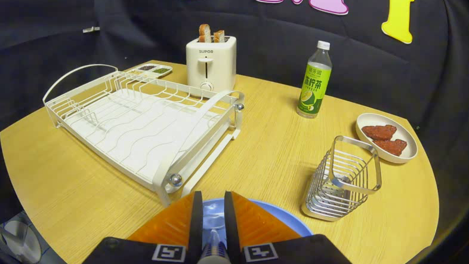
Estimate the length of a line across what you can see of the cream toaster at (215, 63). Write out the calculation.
Physical size: about 12.3 cm
Edge pixels: (187, 63), (235, 63)
Size in pixels = 235 - 187 = 48 px
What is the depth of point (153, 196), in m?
0.261
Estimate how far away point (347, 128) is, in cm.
41.7
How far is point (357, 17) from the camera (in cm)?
46.0
